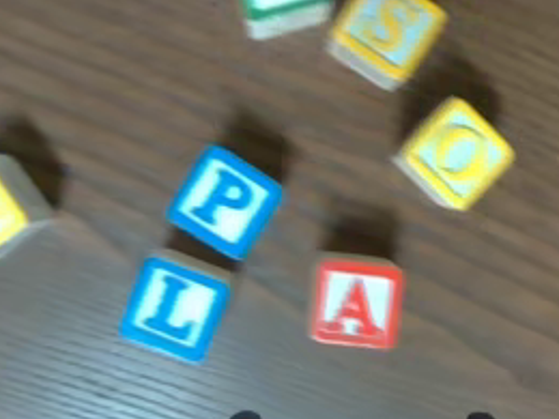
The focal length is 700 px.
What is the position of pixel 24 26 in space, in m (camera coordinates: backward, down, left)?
(-0.274, -0.069, 0.095)

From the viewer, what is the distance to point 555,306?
0.902 feet

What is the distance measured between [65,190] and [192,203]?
60 mm

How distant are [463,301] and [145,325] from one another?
0.12 metres

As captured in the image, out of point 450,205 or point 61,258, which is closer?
point 450,205

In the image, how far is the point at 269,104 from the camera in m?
0.27

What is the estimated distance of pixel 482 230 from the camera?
0.899ft

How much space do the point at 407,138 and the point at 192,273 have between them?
0.323 ft

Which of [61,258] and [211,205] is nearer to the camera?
[211,205]

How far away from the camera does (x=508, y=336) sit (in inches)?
10.86

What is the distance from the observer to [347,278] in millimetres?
246

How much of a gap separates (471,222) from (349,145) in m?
0.06

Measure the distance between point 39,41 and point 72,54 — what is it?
13mm

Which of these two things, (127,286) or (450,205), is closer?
(450,205)

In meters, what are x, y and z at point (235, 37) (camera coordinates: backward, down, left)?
(-0.272, -0.066, 0.016)

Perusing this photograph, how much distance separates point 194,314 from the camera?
24.6 cm

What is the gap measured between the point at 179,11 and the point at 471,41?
11.4cm

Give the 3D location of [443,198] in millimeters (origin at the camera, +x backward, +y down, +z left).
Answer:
(-245, -4, -59)

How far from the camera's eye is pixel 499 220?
0.898 feet

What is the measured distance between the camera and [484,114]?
272 millimetres

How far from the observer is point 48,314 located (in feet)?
0.91
